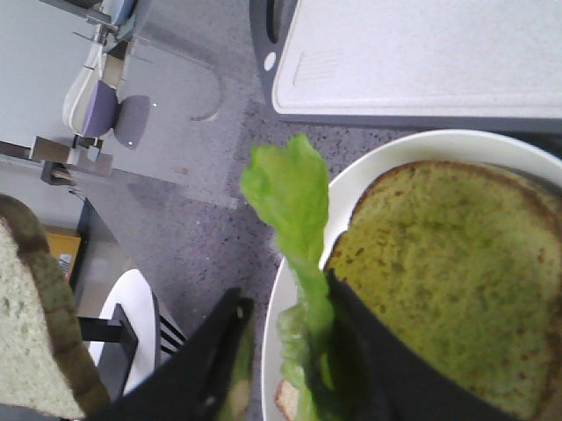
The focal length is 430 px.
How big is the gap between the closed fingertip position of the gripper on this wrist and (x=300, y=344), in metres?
0.009

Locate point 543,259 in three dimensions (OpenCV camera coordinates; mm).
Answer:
(77, 17, 127)

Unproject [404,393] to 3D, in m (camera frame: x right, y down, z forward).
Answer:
(0.019, 0.029, 0.067)

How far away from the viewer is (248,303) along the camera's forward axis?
105 mm

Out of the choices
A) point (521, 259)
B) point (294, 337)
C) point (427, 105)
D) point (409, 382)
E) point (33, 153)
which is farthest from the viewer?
point (33, 153)

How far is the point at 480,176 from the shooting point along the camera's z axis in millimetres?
151

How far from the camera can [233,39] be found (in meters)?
0.46

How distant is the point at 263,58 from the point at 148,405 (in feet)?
1.10

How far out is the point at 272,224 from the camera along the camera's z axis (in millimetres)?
114

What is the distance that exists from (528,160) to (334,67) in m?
0.16

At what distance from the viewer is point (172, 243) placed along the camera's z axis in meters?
0.48

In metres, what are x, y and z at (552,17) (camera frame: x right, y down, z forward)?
(0.103, -0.069, 0.163)

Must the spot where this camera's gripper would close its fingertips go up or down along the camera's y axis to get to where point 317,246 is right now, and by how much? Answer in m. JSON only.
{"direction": "up", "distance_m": 0.019}

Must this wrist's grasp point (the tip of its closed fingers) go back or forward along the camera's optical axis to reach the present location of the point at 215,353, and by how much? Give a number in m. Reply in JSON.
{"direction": "back", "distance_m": 0.036}

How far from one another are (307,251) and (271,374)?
147 millimetres

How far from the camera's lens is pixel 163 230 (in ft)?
1.68

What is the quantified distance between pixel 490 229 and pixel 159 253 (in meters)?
0.42

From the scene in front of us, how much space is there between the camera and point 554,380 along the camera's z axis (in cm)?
11.8

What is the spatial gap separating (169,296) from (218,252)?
4.19 inches

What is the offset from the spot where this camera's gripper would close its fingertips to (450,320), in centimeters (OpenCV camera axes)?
(5.6, 0.9, 3.2)

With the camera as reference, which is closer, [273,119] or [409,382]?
[409,382]

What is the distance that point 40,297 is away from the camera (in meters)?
0.23

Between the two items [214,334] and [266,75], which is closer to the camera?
[214,334]

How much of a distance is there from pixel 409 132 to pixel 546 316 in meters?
0.12

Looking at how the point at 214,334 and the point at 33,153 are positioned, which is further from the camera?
the point at 33,153

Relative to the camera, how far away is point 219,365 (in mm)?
78

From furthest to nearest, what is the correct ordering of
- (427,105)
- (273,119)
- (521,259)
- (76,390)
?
(273,119), (76,390), (427,105), (521,259)
